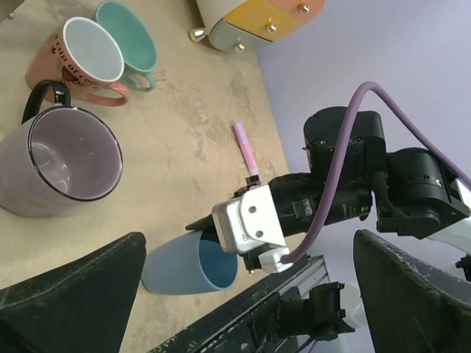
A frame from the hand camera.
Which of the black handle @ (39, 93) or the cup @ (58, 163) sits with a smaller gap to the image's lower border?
the cup
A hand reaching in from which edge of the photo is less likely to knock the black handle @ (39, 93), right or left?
right
